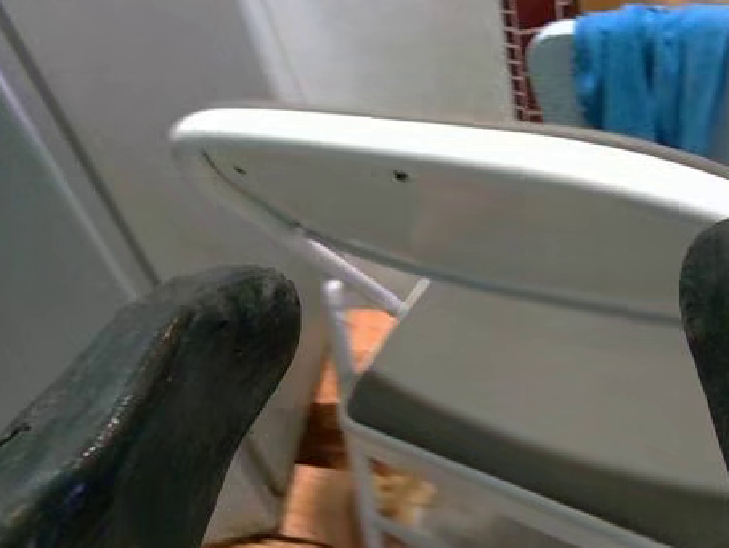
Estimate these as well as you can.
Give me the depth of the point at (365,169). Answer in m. 0.331 m
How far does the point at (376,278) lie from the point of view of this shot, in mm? 703 mm
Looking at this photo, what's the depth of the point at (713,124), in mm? 580 mm
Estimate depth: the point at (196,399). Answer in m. 0.077 m
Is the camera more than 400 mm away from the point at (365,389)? Yes
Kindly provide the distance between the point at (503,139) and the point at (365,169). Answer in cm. 8.0 cm
